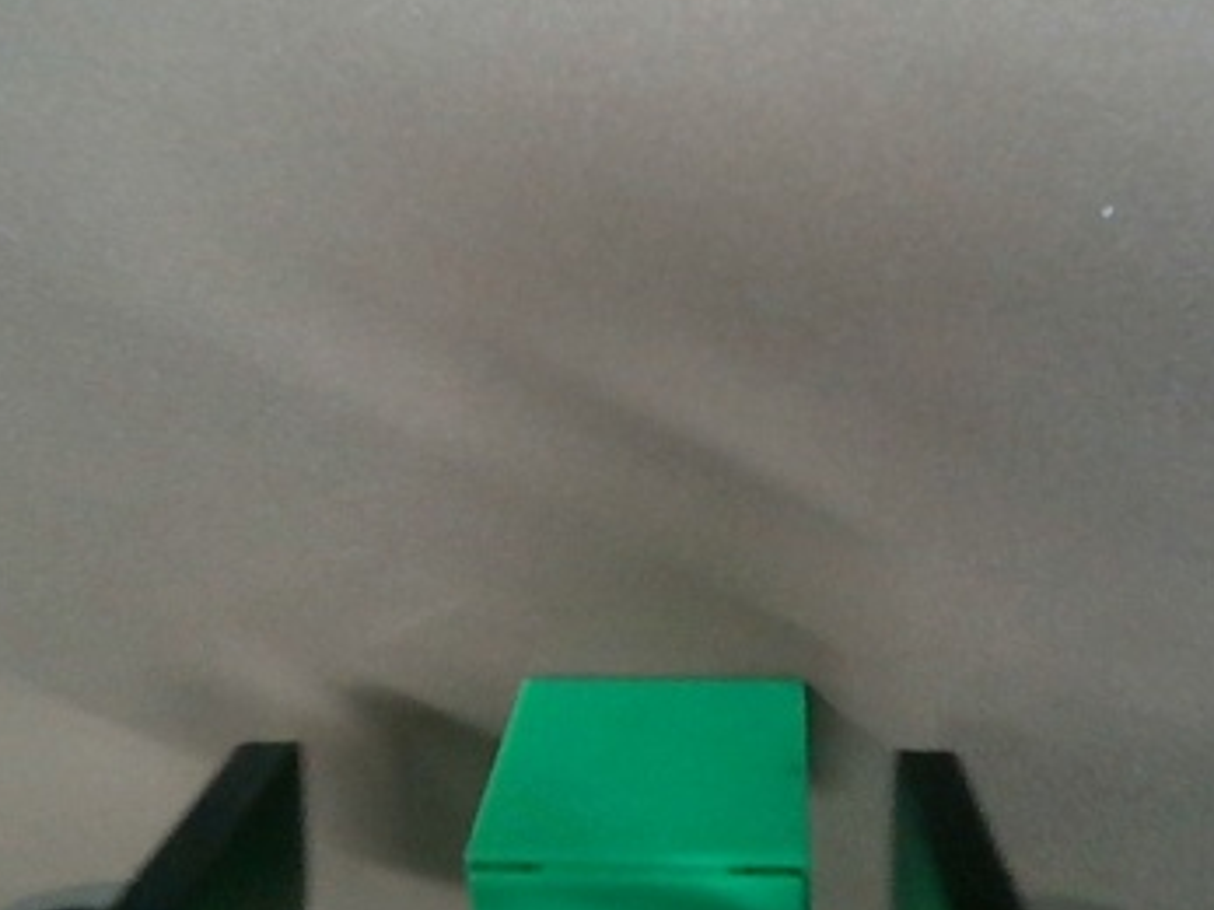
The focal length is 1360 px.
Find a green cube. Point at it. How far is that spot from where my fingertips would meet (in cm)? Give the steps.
Where the fingertips would meet: at (597, 863), depth ≈ 16.4 cm
Green cube: at (645, 827), depth ≈ 13.3 cm
Forward = object depth - fingertip depth = 13.3 - 16.4 = -3.1 cm
Right of the fingertips ≈ 0.7 cm
Down from the fingertips ≈ -1.5 cm
Straight-line distance = sqrt(forward^2 + right^2 + down^2) = sqrt((-3.1)^2 + 0.7^2 + (-1.5)^2) = 3.5 cm
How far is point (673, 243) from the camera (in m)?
0.138
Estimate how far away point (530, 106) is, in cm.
13.5
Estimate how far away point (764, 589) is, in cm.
14.8
